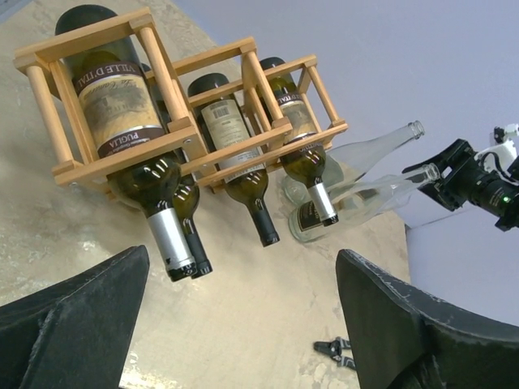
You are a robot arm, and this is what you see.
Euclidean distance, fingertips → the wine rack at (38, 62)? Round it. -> 11 inches.
